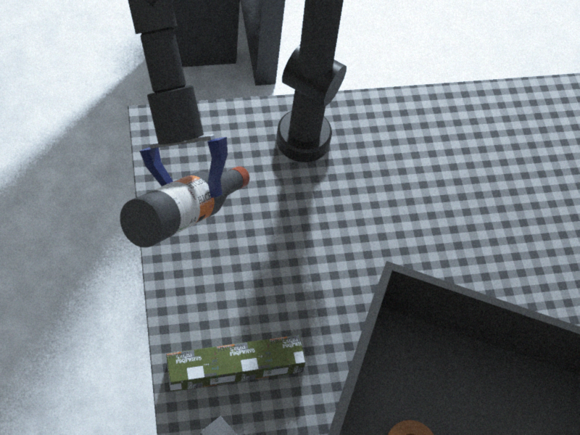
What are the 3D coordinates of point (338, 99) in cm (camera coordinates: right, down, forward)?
(8.5, -20.3, 161.3)

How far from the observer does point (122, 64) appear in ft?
8.594

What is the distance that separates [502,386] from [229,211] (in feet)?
1.622

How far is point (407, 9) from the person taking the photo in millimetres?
2822

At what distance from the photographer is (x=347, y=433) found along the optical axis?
1308 mm

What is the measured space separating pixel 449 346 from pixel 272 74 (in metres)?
1.362

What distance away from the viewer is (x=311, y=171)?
1532mm

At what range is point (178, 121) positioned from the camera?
3.766ft

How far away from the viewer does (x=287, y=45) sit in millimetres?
2708

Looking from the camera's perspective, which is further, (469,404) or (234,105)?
(234,105)

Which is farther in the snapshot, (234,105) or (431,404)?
(234,105)

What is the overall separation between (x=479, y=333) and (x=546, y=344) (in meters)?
0.097

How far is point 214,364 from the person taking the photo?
51.50 inches

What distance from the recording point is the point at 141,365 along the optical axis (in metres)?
2.173

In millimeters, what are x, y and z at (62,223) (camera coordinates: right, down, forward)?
(-571, 15, 2346)

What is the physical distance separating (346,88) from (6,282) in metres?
1.068

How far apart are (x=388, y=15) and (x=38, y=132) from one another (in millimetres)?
1083

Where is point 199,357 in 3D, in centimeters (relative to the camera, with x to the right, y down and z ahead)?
(-12.8, 19.6, 131.1)

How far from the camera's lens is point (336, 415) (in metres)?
1.199

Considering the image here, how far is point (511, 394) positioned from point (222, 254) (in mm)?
479

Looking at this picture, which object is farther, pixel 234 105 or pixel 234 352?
pixel 234 105
